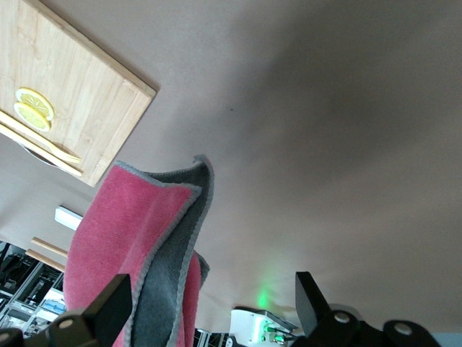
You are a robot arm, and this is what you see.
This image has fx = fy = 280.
Fingertips: closer than 12cm to the cloth @ (138, 229)?
Answer: yep
